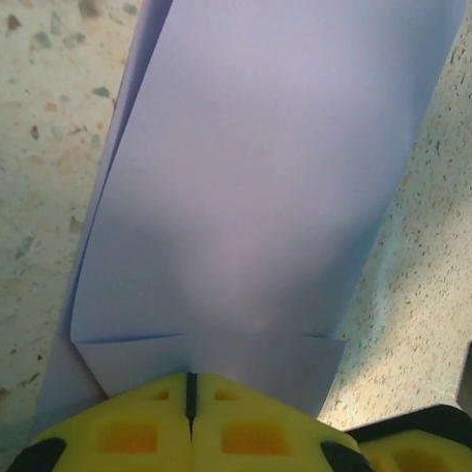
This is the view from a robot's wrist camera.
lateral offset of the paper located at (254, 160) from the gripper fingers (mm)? Best guess: 13 millimeters to the right.
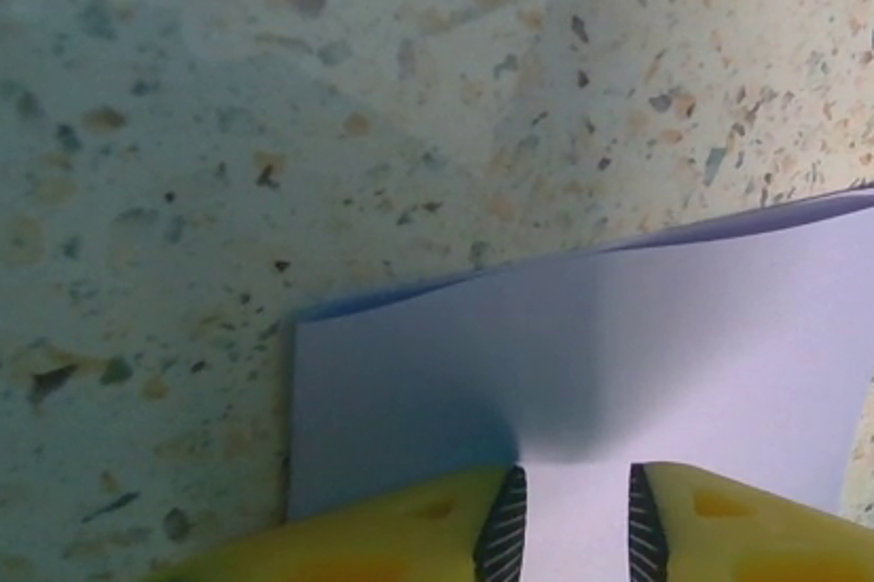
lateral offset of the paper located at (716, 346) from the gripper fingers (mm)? Best guess: 18 millimeters to the right.
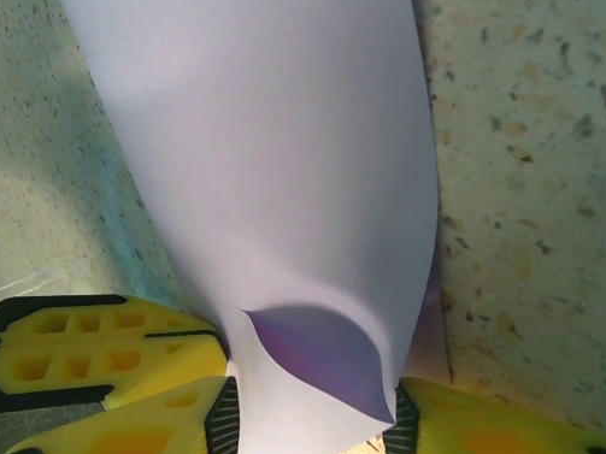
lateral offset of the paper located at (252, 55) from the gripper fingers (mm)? Best guess: 12 millimeters to the left.
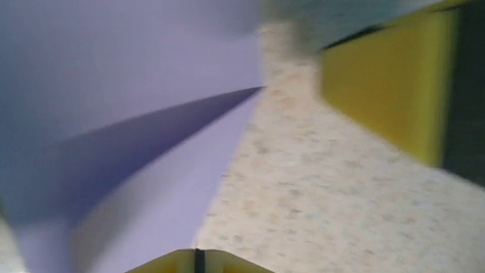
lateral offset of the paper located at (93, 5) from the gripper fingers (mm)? Best guess: 31 millimeters to the left.
